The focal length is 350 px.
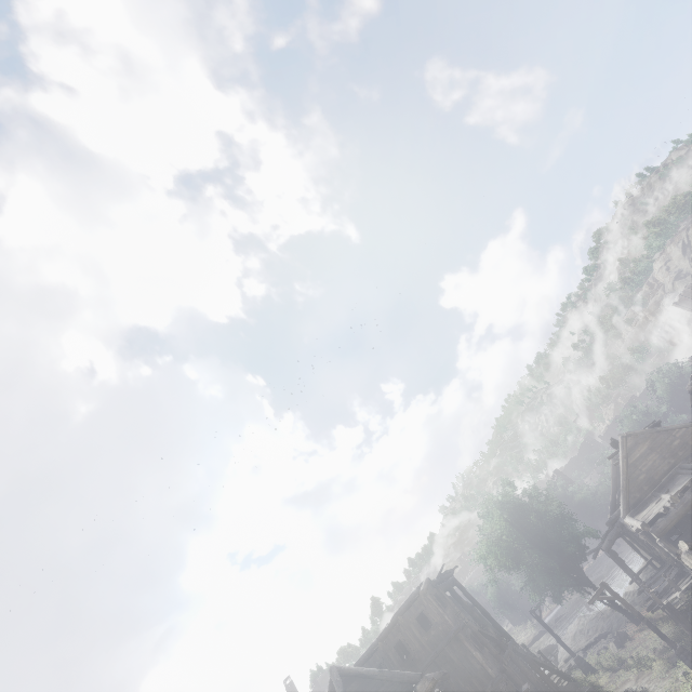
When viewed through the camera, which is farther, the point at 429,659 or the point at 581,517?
the point at 581,517

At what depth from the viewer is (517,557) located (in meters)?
30.1

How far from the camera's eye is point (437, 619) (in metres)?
21.9

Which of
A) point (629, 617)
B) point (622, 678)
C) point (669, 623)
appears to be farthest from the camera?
point (629, 617)

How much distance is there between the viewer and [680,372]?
65250 millimetres

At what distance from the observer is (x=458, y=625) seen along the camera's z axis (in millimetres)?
21281

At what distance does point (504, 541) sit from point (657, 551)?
1211 cm

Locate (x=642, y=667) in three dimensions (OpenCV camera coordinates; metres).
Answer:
(17.64, 19.12, 20.56)

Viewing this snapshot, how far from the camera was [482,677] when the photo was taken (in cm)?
1983

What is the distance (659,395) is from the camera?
60688 mm

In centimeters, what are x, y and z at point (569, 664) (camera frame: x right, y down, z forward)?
(1938, 2764, 3003)

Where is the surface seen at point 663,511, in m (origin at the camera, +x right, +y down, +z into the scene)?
(17.66, 9.23, 19.25)

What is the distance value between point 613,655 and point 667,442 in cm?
1583

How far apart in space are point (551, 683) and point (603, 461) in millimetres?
61150

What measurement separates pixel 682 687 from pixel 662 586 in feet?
14.9

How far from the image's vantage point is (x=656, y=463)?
21938 mm

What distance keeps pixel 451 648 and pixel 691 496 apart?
53.0 ft

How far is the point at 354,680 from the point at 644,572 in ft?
102

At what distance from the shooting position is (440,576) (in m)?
25.1

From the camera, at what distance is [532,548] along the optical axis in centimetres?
3067

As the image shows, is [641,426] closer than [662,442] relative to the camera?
No

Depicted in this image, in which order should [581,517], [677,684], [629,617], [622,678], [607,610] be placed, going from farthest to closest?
1. [581,517]
2. [607,610]
3. [629,617]
4. [622,678]
5. [677,684]

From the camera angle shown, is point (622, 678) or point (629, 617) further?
point (629, 617)
